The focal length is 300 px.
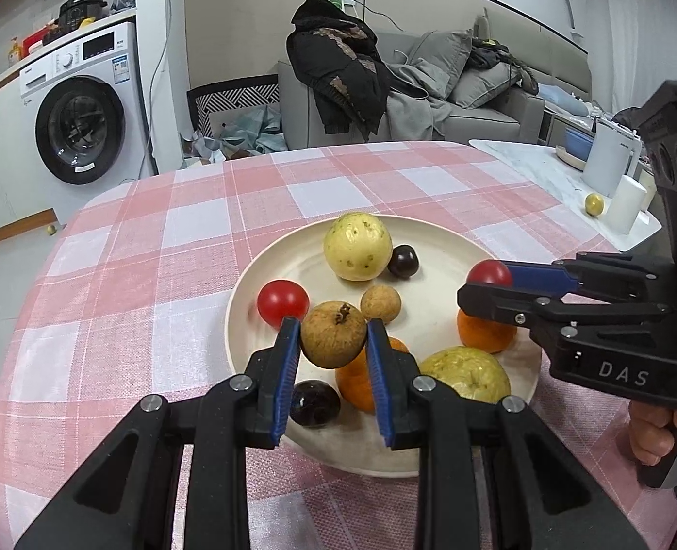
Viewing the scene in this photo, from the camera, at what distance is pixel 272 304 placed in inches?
6.74

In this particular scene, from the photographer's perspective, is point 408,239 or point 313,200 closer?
point 408,239

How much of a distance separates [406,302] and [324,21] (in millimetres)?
1134

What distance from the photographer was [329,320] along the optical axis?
0.11m

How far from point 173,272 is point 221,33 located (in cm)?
166.7

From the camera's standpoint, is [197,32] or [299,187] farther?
[197,32]

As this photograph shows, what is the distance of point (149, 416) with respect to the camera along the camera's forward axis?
0.200 ft

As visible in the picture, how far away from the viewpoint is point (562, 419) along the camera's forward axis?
0.446 feet

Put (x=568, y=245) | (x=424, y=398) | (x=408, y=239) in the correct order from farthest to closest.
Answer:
(x=568, y=245) → (x=408, y=239) → (x=424, y=398)

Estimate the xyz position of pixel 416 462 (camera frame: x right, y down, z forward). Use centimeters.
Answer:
(3.7, 8.9, 11.7)

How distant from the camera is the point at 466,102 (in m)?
1.26

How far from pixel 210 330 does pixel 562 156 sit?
1182 mm

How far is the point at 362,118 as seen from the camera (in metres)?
0.92

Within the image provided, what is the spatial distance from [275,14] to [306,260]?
5.654ft

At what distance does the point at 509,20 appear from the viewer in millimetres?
1359

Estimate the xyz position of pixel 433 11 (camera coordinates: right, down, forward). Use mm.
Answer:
(646, -1707, 1311)

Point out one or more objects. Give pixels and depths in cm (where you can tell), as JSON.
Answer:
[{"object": "white side table", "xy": [559, 177], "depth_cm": 66.9}, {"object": "small brown longan", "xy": [380, 302], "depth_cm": 17.8}, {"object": "cream plate", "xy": [443, 245], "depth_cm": 23.4}, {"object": "red tomato", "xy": [283, 302], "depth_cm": 17.2}, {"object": "yellow guava", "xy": [358, 246], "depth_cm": 18.9}, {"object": "washing machine", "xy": [84, 124]}]

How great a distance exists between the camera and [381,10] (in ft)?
4.13
